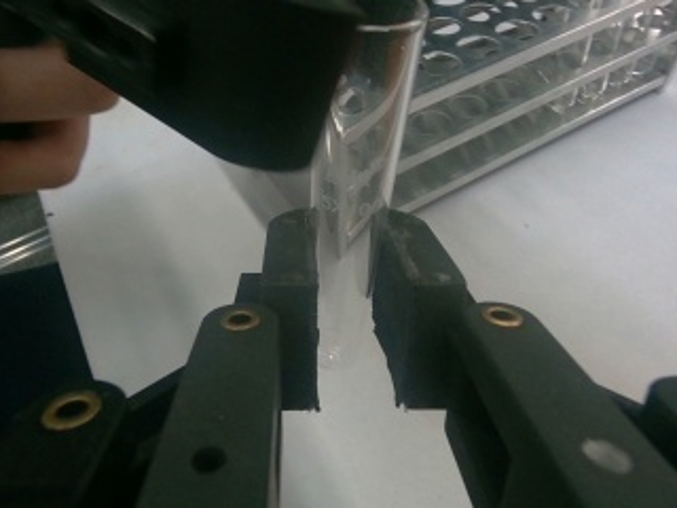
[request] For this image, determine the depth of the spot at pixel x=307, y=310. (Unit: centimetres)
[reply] The depth is 7.5 centimetres.
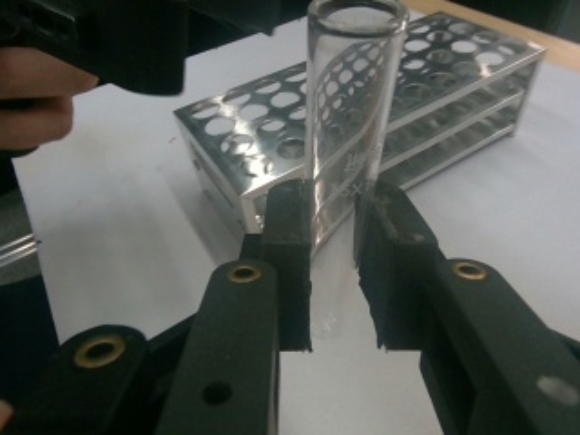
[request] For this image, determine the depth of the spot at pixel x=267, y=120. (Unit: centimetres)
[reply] The depth is 24.3 centimetres.
